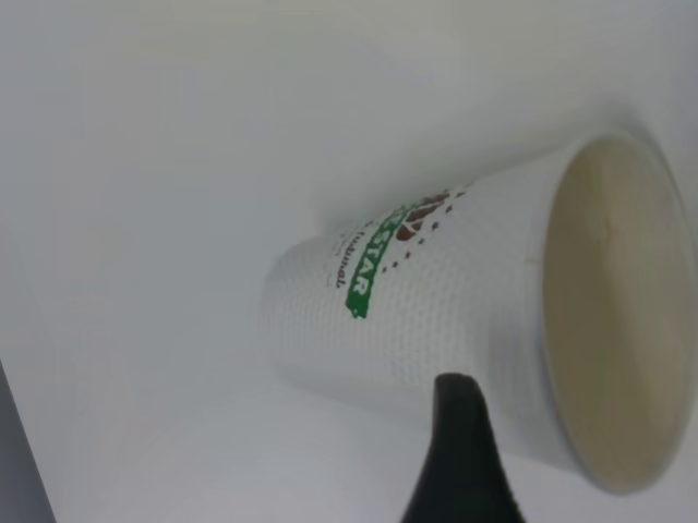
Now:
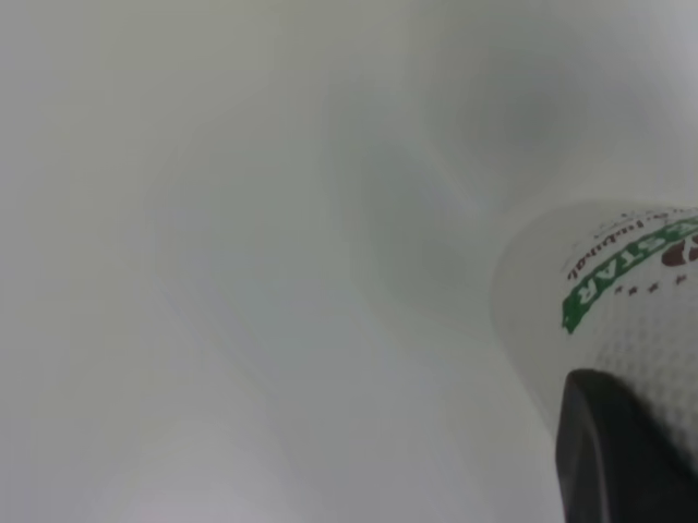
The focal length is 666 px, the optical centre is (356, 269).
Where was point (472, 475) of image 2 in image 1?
[383, 462]
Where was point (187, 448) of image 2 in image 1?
[142, 394]
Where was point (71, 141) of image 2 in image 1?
[50, 78]
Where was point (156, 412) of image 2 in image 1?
[119, 354]
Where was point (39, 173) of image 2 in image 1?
[31, 112]
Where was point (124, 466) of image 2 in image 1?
[98, 405]
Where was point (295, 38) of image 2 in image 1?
out of view
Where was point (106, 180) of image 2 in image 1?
[75, 117]
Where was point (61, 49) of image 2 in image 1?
out of view
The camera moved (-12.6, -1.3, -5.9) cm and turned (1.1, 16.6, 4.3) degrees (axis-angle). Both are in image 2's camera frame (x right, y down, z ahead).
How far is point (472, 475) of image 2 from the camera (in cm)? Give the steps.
In image 1: (383, 462)
Lens distortion: small
Without the rotation = (383, 462) rotated by (-1.1, -16.6, -4.3) degrees = (202, 486)
Shift in x = 202 - 472 = -270 px
Pixels from centre = 202 - 356 = -154 px
Depth = (focal length * move right - pixels from centre * move ahead) / shift = (666 * (-12.6) - (-154) * (-5.9)) / (-270) = (-8391.6 - 908.6) / (-270) = -9300.2 / (-270) = 34.4 cm
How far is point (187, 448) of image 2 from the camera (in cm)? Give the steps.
In image 1: (142, 394)
Lens distortion: small
Without the rotation = (142, 394) rotated by (-1.1, -16.6, -4.3) degrees = (-89, 454)
Shift in x = -89 - 187 = -276 px
Pixels from centre = -89 - 356 = -445 px
Depth = (focal length * move right - pixels from centre * move ahead) / shift = (666 * (-12.6) - (-445) * (-5.9)) / (-276) = (-8391.6 - 2625.5) / (-276) = -11017.1 / (-276) = 39.9 cm
